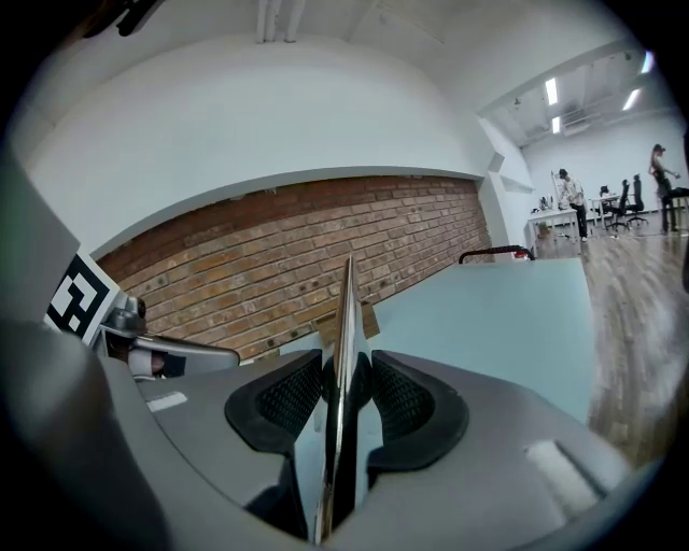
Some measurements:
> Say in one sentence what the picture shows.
A wide-angle view shows a gripper closed on a thin, shiny object at a pale table beside a brick wall, with an office area in the background.
> how far away is point 447,263 from the camera in this shot
Reply in plain English.
I'd estimate 1.039 m.
> In this picture, how far from the camera is point 293,372? Reply in plain English.
Around 0.068 m.
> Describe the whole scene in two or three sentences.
A grey gripper with black textured fingers holds a thin, shiny upright object above a pale blue-green tabletop. Behind the table is a brick wall with a white wall above it. To the right, two people are standing in a bright room with desks and office chairs.
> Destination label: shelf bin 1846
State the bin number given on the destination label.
The bin number is 1846.
> Where along the depth axis is the point at 369,321, counting from the camera? Reply in plain English.
0.510 m, roughly.
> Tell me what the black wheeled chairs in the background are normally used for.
Sitting at a desk
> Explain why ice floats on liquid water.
Ice floats because it is less dense than liquid water.
